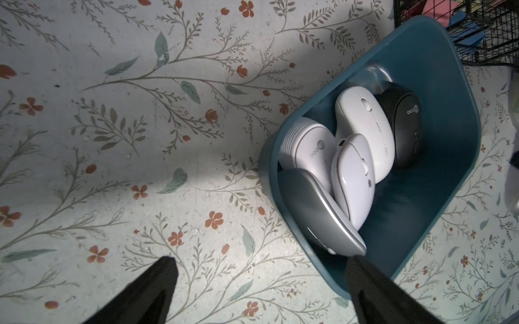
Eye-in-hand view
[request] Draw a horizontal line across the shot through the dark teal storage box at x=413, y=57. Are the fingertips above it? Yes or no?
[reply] No.
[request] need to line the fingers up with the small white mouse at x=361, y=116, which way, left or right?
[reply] Right.
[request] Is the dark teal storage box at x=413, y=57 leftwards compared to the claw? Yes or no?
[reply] No.
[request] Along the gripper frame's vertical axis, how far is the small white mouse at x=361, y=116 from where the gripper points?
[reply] Up 0.041 metres.
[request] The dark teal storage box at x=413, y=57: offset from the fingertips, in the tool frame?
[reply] Right 0.178 metres, up 0.094 metres, forward 0.175 metres.
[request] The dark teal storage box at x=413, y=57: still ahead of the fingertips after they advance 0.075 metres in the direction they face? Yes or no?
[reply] Yes.
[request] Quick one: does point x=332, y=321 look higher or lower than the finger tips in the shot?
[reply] Lower.
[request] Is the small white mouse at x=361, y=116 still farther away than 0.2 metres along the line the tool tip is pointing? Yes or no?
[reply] No.
